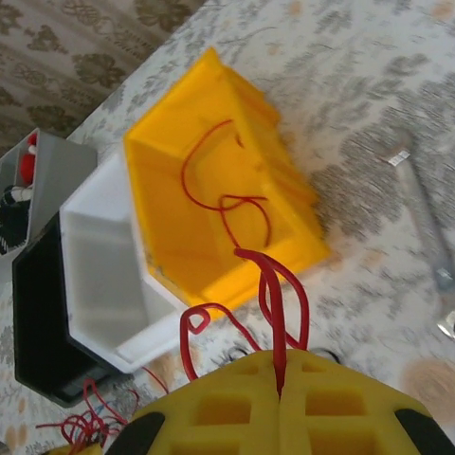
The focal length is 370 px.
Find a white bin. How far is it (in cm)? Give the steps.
Position in the image: (120, 318)
Edge pixels: (75, 192), (145, 363)
Apparent size = sqrt((145 - 75)**2 + (363 - 192)**2) = 185 px
Real size ~ 18.4 cm
Depth = focal length * real size / apparent size = 370 * 18.4 / 185 = 36.8 cm
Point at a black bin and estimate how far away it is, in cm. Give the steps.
Position in the image: (53, 364)
Edge pixels: (19, 254), (79, 400)
Apparent size = sqrt((79 - 19)**2 + (400 - 254)**2) = 158 px
Real size ~ 18.1 cm
Depth = focal length * real size / apparent size = 370 * 18.1 / 158 = 42.4 cm
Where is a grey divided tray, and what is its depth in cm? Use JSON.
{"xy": [63, 161], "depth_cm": 48.1}
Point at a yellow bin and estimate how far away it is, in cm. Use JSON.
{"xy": [183, 232], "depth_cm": 31.7}
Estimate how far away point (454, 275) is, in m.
0.225
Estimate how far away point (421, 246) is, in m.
0.243
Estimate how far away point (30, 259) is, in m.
0.432
